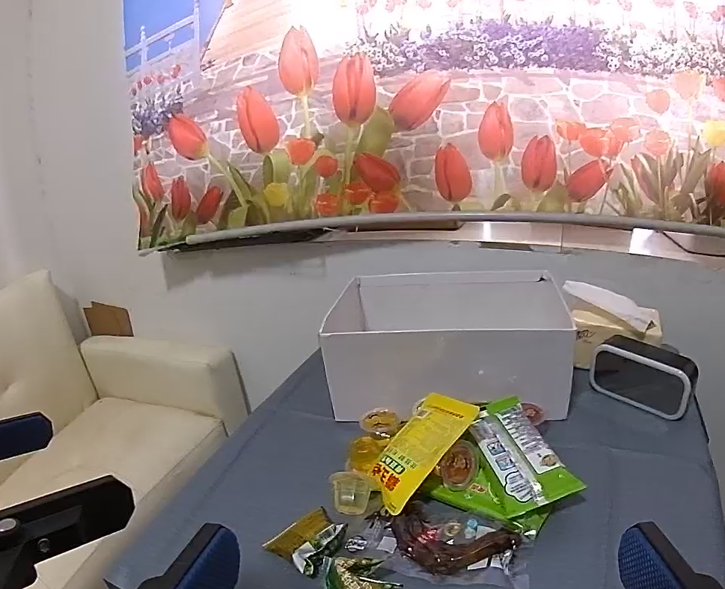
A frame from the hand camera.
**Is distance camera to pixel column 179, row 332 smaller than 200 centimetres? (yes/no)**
Yes

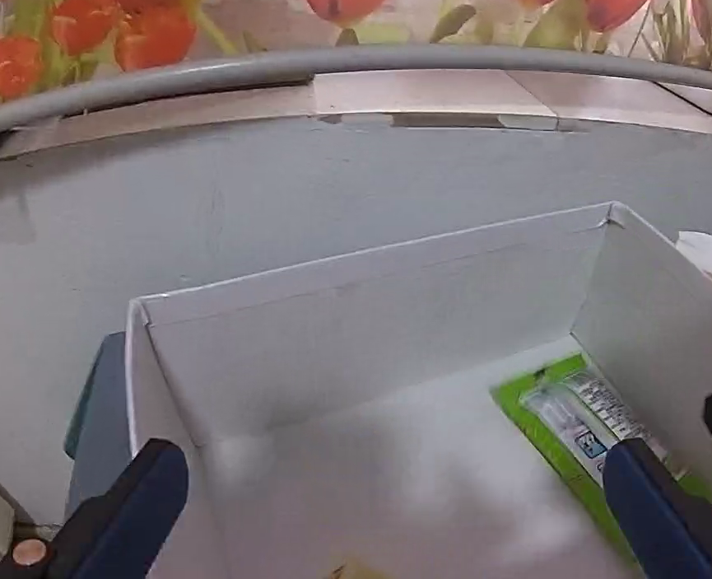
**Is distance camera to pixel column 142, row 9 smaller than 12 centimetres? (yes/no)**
No

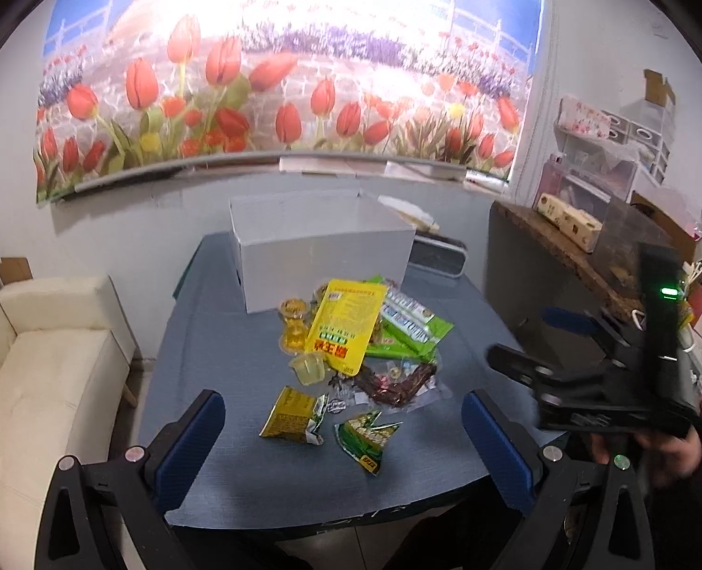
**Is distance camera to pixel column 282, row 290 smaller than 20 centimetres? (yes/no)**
No

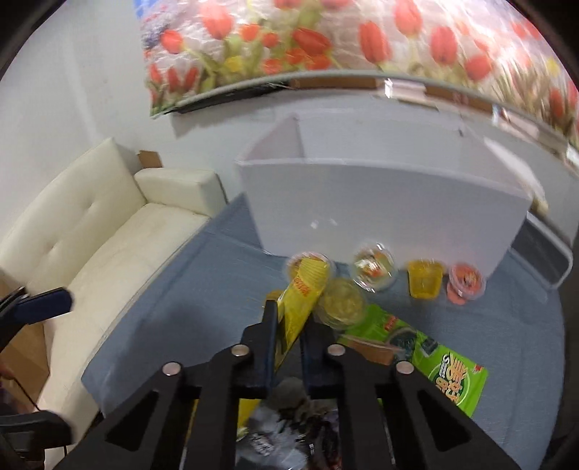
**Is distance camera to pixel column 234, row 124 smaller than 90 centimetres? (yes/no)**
Yes

